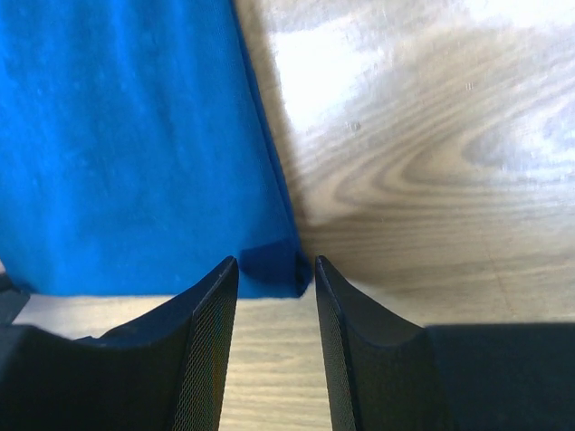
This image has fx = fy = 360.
point x=275, y=378 depth: 0.191 m.
farther from viewpoint point x=445, y=160 vs point x=134, y=213: Point x=134, y=213.
camera range to point x=130, y=146: 0.159 m.
point x=239, y=135 compared to point x=300, y=326, nearer: Point x=239, y=135.
Euclidean point x=300, y=326–point x=130, y=146: 0.114 m.
direct distance point x=239, y=135–point x=134, y=213: 0.075 m.
point x=275, y=378 to point x=56, y=98 straight line: 0.176 m.
depth of point x=56, y=98: 0.162 m.
